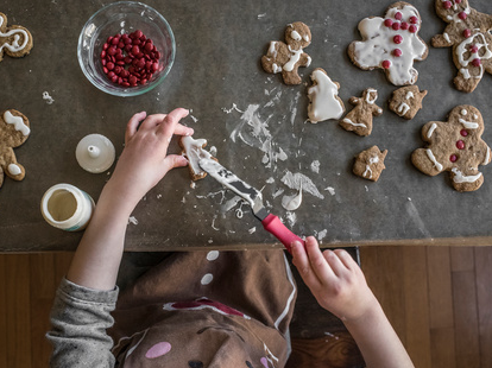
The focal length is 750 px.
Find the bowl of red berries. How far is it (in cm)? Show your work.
Position in the image: (126, 49)
Edge pixels: (80, 62), (174, 36)
Span in pixels = √((174 − 80)² + (62 − 36)²) = 98 px
Real span ≈ 11.2 cm
Depth = focal length × real span ÷ span in pixels = 750 × 11.2 ÷ 98 = 85.7 cm
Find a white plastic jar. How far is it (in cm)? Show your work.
Position in the image: (67, 207)
Edge pixels: (43, 198), (90, 216)
Span in pixels = √((90 − 43)² + (216 − 198)²) = 50 px
Real span ≈ 5.5 cm
Depth = focal length × real span ÷ span in pixels = 750 × 5.5 ÷ 50 = 82.5 cm
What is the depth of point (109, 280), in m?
0.83
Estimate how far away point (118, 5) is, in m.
0.88
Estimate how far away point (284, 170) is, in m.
0.86
